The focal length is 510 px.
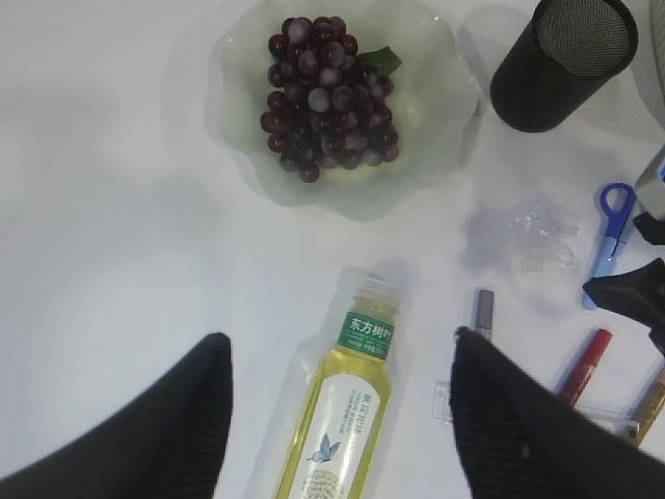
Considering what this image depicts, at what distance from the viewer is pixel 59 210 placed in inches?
17.87

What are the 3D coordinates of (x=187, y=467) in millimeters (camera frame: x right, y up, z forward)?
(-25, -40, 89)

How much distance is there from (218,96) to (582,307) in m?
0.382

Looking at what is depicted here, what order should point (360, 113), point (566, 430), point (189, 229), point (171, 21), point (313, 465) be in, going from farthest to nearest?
point (171, 21), point (189, 229), point (360, 113), point (313, 465), point (566, 430)

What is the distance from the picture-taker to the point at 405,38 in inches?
18.14

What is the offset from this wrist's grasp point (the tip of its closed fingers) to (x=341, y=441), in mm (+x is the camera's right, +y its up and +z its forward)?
(3, -115, 242)

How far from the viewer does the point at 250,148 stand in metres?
0.426

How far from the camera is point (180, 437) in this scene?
85 mm

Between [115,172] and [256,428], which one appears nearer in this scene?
[256,428]

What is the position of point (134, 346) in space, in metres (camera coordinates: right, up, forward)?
(-0.167, -0.096, 0.432)

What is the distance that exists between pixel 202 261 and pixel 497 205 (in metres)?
0.272

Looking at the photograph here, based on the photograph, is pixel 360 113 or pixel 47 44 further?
pixel 47 44

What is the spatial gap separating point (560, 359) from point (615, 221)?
0.136 m

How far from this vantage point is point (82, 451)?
7.3 cm

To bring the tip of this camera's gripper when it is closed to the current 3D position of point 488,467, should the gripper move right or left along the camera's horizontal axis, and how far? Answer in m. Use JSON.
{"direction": "right", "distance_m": 0.026}

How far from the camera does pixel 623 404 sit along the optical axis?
43.8cm

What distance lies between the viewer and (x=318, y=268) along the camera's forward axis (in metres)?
0.451

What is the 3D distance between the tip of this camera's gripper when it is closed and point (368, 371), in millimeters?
269

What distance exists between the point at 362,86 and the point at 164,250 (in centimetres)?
22.0

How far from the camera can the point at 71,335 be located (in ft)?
1.417

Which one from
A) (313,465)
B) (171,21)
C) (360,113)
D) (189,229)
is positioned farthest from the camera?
(171,21)

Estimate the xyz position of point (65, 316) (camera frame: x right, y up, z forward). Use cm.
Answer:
(-22.6, -7.1, 43.5)

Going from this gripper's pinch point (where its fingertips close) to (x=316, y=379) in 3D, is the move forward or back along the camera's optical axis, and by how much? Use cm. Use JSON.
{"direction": "forward", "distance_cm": 26.2}

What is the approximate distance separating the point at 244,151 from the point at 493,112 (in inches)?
9.54

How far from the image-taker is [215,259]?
45.0 cm

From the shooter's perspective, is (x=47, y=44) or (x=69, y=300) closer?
(x=69, y=300)

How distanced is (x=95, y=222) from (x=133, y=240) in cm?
3.8
